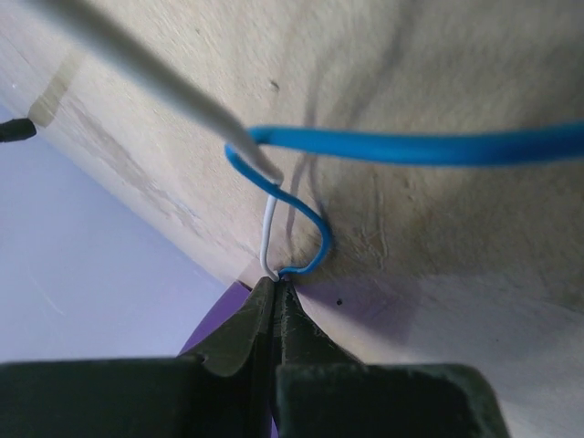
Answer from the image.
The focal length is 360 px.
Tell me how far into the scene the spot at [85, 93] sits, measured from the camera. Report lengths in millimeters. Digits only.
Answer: 135
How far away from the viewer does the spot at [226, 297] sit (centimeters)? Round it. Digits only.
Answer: 23
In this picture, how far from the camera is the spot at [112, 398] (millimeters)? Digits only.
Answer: 31
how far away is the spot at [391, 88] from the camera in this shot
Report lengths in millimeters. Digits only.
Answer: 42
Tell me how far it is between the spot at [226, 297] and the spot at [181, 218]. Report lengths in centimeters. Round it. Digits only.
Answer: 6
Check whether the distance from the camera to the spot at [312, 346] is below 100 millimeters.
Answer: yes
